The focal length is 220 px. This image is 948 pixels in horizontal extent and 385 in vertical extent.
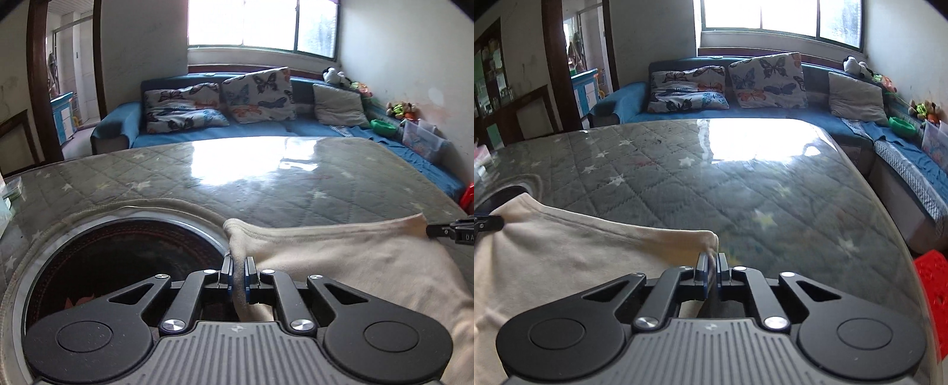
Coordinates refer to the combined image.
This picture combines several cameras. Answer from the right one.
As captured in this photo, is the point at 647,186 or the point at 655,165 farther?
the point at 655,165

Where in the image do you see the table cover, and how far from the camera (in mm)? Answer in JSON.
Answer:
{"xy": [771, 193], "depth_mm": 237}

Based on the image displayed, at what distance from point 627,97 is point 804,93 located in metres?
1.35

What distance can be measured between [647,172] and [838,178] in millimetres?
254

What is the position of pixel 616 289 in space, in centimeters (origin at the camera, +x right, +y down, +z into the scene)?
(-3.9, 3.4, 7.9)

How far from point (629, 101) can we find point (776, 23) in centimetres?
197.2

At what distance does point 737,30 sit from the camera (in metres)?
1.90

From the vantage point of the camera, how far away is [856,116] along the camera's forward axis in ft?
4.56

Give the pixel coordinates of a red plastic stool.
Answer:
(934,284)

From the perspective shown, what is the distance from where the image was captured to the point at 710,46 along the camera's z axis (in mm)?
1958

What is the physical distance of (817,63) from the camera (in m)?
1.73

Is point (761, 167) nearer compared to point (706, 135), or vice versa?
point (761, 167)

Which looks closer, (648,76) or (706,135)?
(706,135)

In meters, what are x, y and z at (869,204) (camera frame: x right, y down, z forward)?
(0.189, -0.002, 0.215)

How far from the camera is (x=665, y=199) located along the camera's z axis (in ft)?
0.77

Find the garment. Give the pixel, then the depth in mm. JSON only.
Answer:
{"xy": [563, 254], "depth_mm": 148}

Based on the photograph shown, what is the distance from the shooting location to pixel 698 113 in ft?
4.55

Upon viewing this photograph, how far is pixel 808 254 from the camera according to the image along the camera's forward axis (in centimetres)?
17.3

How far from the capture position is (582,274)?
138 millimetres

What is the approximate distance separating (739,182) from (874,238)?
16.5 cm
